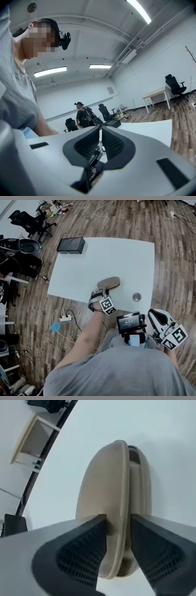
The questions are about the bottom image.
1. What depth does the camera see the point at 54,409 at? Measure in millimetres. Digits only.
2218
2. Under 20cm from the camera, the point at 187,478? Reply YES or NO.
YES
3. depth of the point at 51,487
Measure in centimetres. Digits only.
39.6
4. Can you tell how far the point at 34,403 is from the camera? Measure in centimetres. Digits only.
211.8
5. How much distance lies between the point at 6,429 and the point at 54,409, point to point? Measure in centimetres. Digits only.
126.6
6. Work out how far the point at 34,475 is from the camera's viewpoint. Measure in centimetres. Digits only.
324.2
